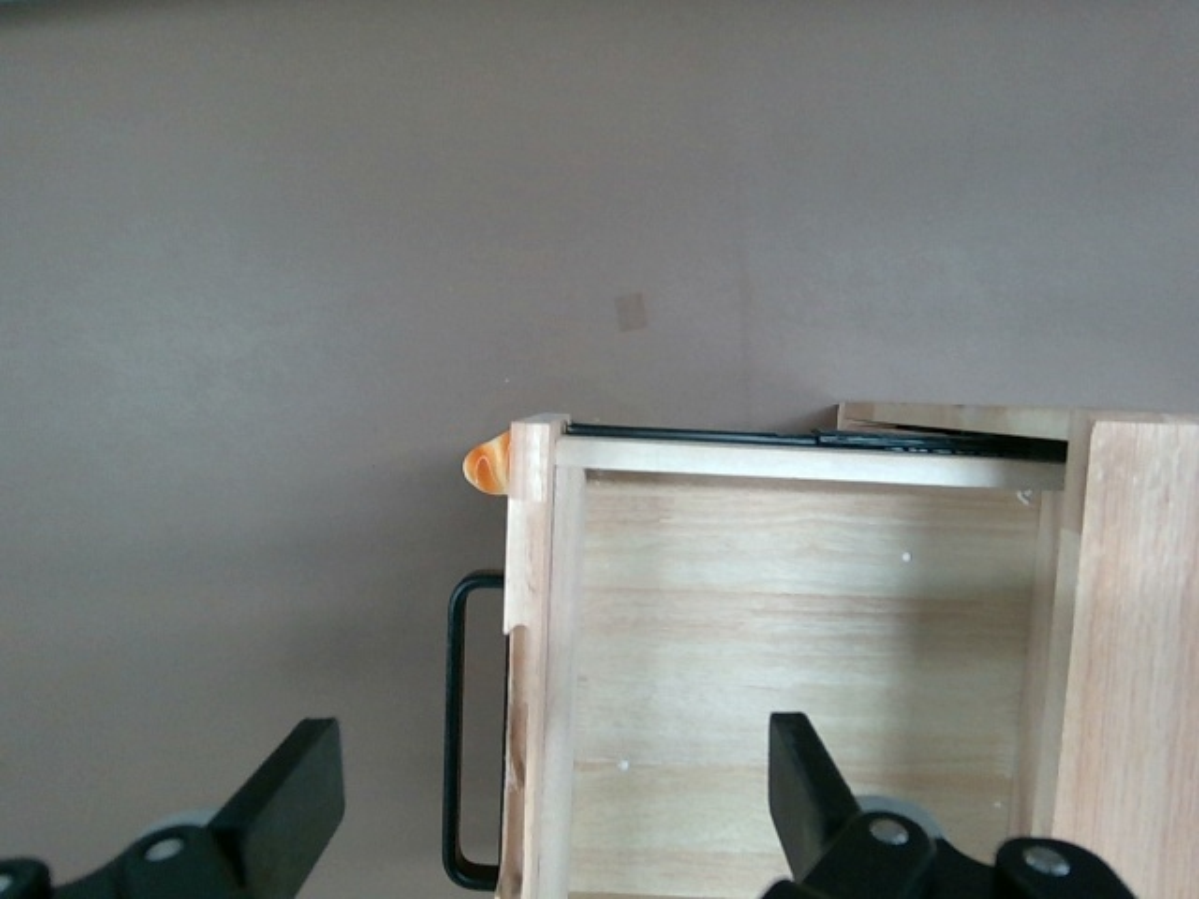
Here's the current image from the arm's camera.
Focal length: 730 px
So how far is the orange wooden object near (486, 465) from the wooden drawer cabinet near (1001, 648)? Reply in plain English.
Roughly 38.1 centimeters in a straight line.
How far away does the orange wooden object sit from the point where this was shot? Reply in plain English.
The camera is 58.7 centimeters from the orange wooden object.
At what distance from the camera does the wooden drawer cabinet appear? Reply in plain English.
36.5 centimeters or so.
